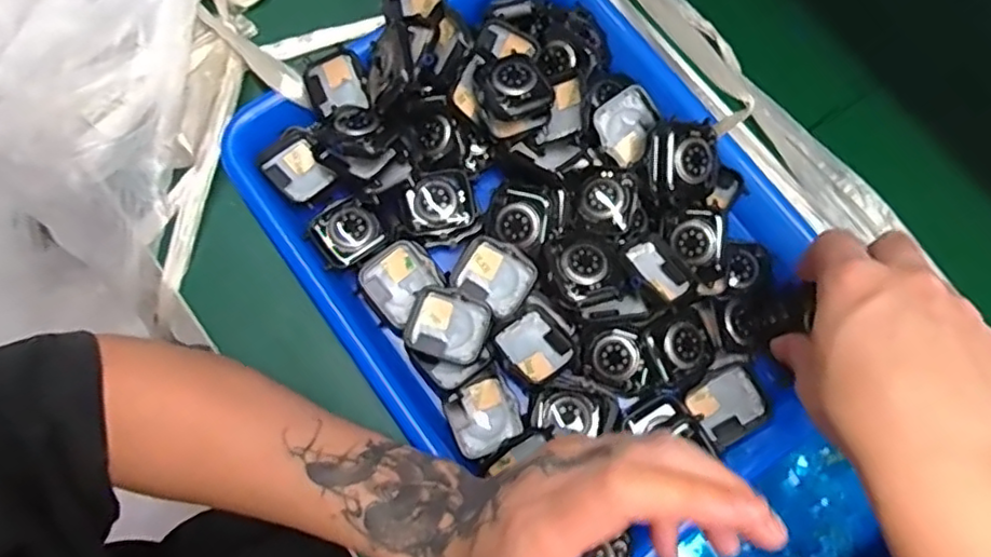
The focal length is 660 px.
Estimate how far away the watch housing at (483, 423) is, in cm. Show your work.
Edge pixels: (465, 385), (496, 451)
True size ≈ 4.0 cm
Apparent size = √((496 − 465)² + (451 − 385)²) = 73 px
Depth = focal length × true size ÷ apparent size = 660 × 4.0 ÷ 73 = 36.2 cm
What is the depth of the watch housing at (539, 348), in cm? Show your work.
Edge pixels: (513, 320), (557, 372)
True size ≈ 3.8 cm
Apparent size = √((557 − 513)² + (372 − 320)²) = 68 px
Depth = focal length × true size ÷ apparent size = 660 × 3.8 ÷ 68 = 36.9 cm
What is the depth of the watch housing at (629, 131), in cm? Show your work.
Edge pixels: (599, 147), (656, 107)
True size ≈ 4.1 cm
Apparent size = √((656 − 599)² + (147 − 107)²) = 70 px
Depth = focal length × true size ÷ apparent size = 660 × 4.1 ÷ 70 = 38.7 cm
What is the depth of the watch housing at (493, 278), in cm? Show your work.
Edge pixels: (463, 252), (526, 298)
True size ≈ 4.4 cm
Apparent size = √((526 − 463)² + (298 − 252)²) = 78 px
Depth = focal length × true size ÷ apparent size = 660 × 4.4 ÷ 78 = 37.2 cm
